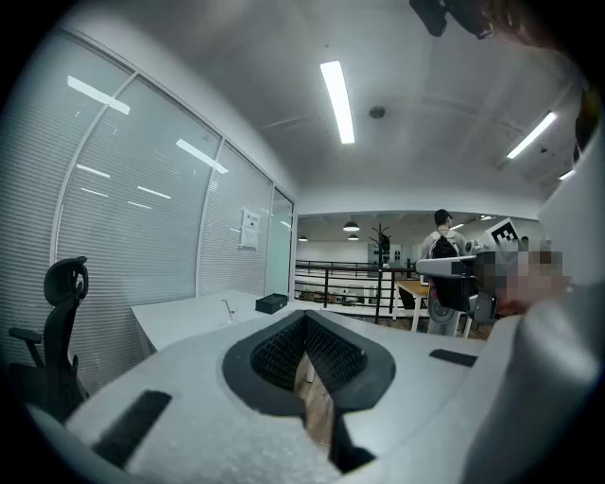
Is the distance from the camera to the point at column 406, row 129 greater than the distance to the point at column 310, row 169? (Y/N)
N
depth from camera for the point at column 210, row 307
Approx. 0.90 meters
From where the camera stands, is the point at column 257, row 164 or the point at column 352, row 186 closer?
The point at column 257, row 164
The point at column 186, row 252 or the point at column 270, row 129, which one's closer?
The point at column 186, row 252
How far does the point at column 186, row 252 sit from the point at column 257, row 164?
Approx. 1.46 meters
